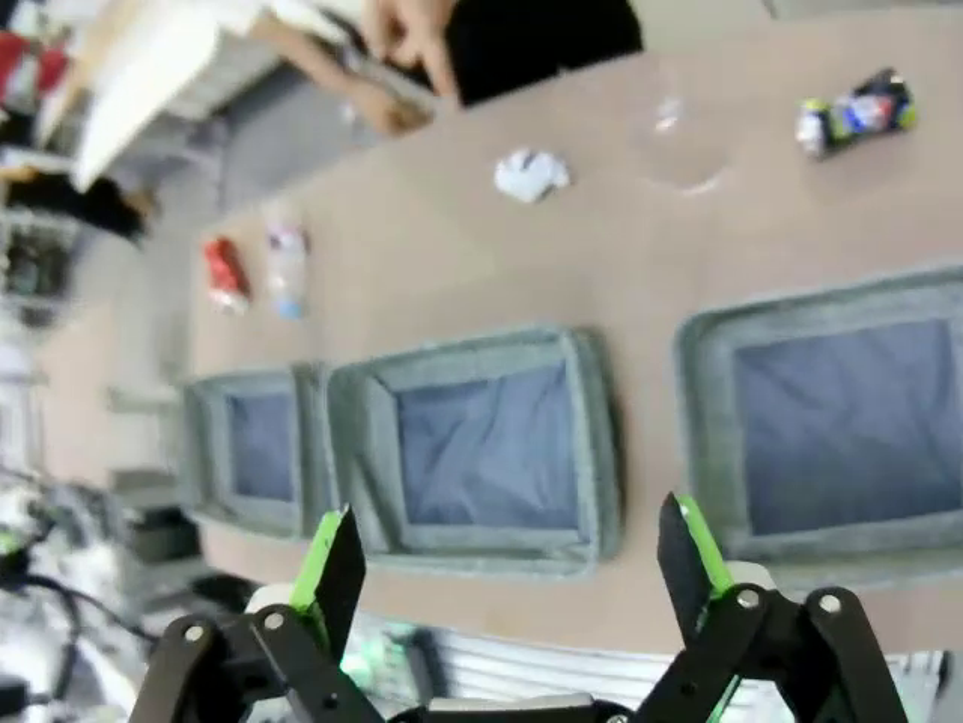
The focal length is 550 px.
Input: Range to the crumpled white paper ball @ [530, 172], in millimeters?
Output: 514 millimeters
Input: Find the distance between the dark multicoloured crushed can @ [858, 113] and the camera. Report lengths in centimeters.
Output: 33.8 centimeters
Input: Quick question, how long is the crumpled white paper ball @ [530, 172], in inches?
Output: 3.0 inches
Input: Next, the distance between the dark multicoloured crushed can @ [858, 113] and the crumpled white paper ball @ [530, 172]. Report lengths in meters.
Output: 0.315 meters
